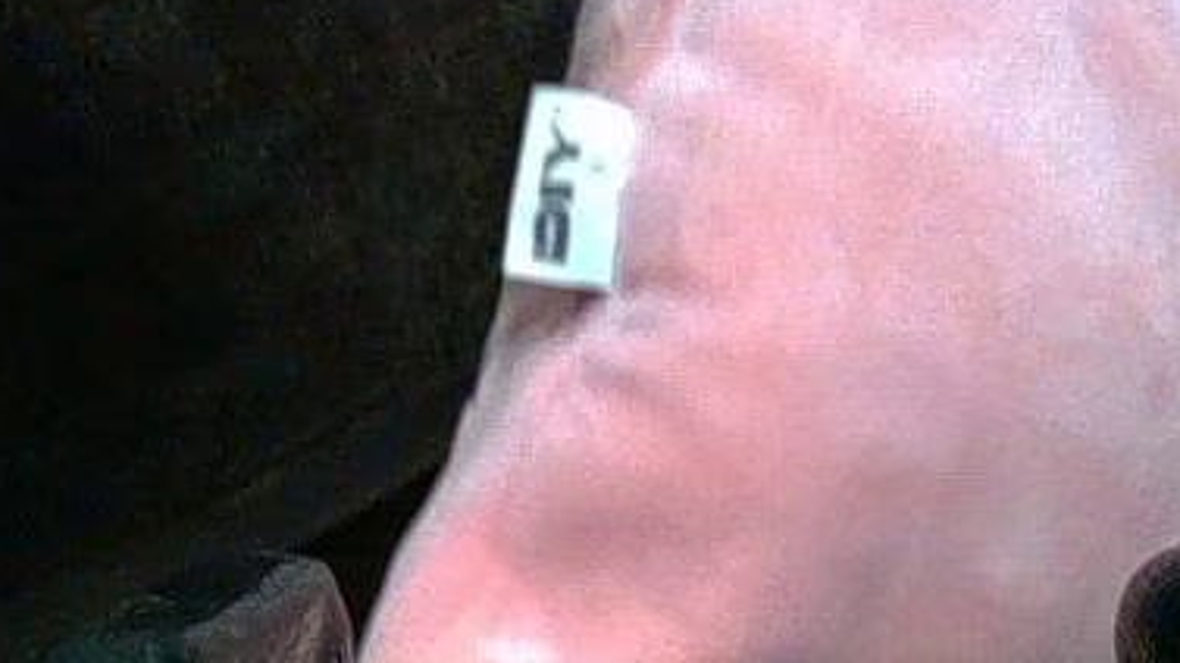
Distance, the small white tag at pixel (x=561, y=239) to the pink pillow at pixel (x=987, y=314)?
approx. 6.0 centimetres
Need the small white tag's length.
approx. 3.0 centimetres
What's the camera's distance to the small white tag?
approx. 18.1 centimetres
